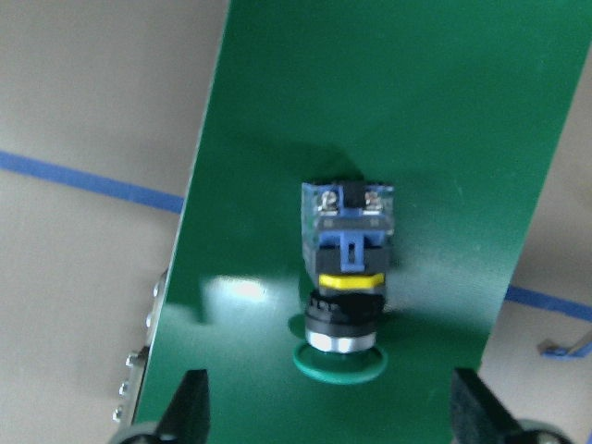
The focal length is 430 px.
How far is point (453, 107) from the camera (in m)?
0.182
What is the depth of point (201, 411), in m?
0.136
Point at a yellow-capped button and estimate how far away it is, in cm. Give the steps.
Position in the image: (350, 281)
Endpoints: (319, 282), (384, 281)
Size in pixels = sqrt((384 - 319)^2 + (282 - 281)^2) = 65 px
Physical size: about 2.7 cm
Depth = focal length * physical size / size in pixels = 430 * 2.7 / 65 = 17.9 cm
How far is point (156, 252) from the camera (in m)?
0.255
